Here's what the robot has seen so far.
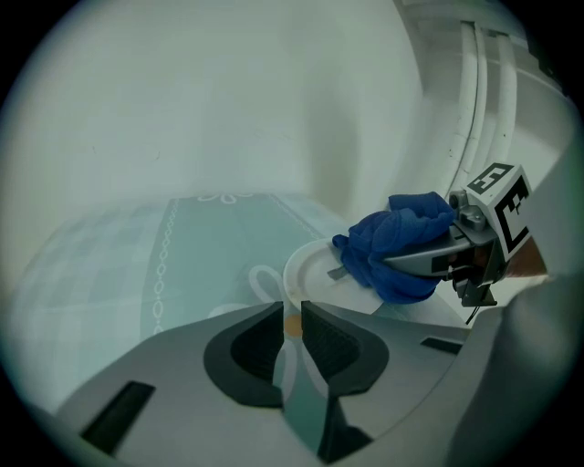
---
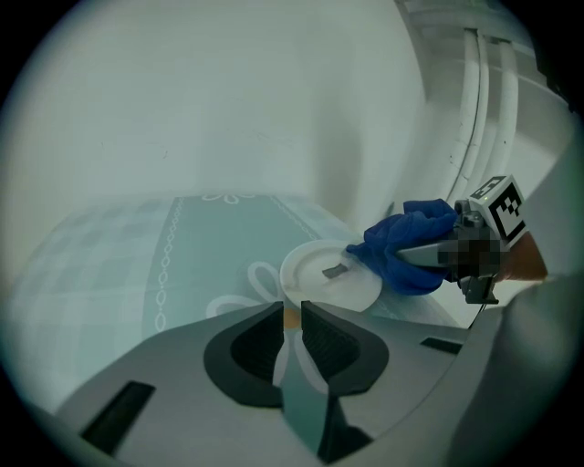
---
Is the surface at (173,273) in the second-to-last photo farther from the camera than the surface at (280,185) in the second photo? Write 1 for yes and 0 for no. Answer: 0
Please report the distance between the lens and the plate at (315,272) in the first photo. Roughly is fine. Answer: roughly 18 centimetres
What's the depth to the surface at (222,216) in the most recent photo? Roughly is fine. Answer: roughly 26 centimetres
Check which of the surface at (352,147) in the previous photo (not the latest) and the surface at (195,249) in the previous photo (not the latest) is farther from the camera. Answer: the surface at (352,147) in the previous photo (not the latest)
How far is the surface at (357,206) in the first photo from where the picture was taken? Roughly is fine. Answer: roughly 69 centimetres
